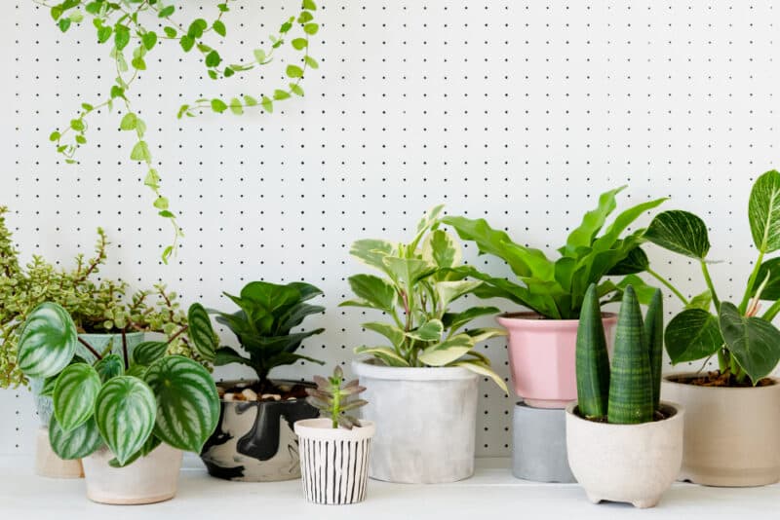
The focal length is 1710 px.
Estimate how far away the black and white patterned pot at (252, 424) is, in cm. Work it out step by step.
Edge pixels: (208, 473), (314, 385)
True span ≈ 14.4 cm
Span in pixels = √((314 − 208)² + (473 − 385)²) = 138 px
Distance from the camera = focal length × true span ÷ span in pixels = 1710 × 14.4 ÷ 138 = 178.4 cm
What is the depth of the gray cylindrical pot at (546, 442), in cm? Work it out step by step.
Edge pixels: (542, 407), (542, 482)
True span ≈ 7.9 cm
Span in pixels = 482 − 407 = 75 px
Distance from the camera = focal length × true span ÷ span in pixels = 1710 × 7.9 ÷ 75 = 180.1 cm
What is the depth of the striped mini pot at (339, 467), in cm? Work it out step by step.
Edge pixels: (327, 418), (327, 505)
True span ≈ 8.7 cm
Span in pixels = 505 − 418 = 87 px
Distance from the camera = focal length × true span ÷ span in pixels = 1710 × 8.7 ÷ 87 = 171.0 cm
